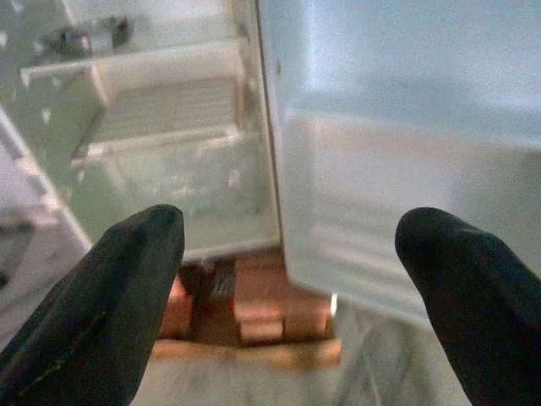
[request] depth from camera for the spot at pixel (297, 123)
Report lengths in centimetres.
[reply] About 42.1 cm from the camera.
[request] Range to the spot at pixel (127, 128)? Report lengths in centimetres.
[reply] Roughly 67.6 cm.
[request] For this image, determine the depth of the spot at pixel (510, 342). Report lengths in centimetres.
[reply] I'd say 6.1 cm.
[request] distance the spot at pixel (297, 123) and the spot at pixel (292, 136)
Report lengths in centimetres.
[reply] Approximately 1.9 cm.
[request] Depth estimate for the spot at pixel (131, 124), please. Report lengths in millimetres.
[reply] The camera is 687 mm from the spot at pixel (131, 124).
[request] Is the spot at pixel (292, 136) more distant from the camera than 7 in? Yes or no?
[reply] yes
